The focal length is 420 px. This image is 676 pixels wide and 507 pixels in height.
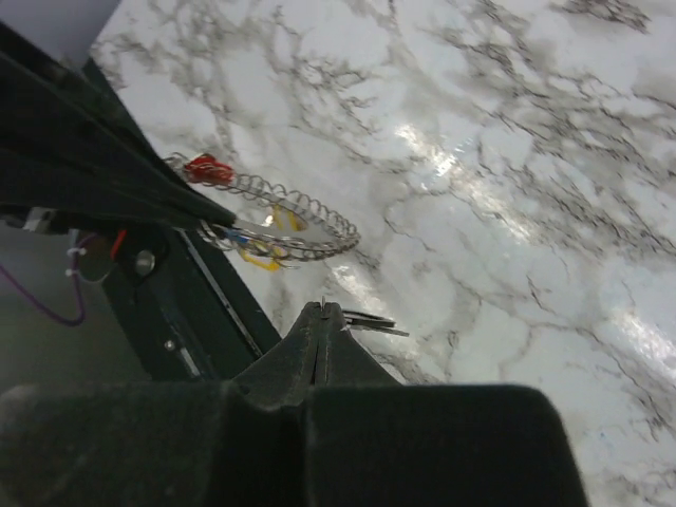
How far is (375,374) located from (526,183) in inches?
11.12

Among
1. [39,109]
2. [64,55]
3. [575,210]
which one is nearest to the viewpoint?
[39,109]

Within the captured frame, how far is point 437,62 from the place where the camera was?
0.359 m

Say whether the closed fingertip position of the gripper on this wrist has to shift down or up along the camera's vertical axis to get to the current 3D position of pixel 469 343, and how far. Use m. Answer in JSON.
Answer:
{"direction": "down", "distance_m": 0.049}

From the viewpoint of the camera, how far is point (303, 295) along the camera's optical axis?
389mm

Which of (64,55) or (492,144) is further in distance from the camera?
(64,55)

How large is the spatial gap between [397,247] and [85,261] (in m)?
0.420

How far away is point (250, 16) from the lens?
461 mm

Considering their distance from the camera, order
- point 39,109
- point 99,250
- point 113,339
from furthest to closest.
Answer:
point 99,250, point 113,339, point 39,109

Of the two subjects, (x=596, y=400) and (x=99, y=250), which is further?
(x=99, y=250)

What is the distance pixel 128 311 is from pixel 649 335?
502mm

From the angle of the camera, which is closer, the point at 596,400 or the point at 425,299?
the point at 596,400

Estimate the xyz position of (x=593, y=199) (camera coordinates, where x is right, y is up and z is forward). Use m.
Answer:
(0.182, 0.041, 0.296)

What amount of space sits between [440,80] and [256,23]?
0.761ft

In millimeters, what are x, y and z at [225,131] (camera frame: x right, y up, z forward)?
(-127, 137, 456)

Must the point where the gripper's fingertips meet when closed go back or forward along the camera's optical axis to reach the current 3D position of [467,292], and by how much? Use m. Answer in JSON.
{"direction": "forward", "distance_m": 0.177}

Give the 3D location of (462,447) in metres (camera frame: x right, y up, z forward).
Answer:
(0.009, -0.014, 0.031)

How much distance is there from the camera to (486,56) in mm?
342

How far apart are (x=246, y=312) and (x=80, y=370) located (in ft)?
0.857

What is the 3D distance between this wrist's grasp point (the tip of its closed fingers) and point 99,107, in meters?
0.151

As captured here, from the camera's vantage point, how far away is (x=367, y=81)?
387mm

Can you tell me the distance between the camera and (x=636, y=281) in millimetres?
279

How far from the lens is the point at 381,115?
0.376m

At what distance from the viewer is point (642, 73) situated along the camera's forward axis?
29.2 cm

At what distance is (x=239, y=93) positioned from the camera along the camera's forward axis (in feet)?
1.490

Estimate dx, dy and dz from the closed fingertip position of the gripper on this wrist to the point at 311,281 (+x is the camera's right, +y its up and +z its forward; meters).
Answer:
(-0.022, -0.004, 0.239)

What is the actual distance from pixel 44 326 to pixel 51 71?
0.499 m
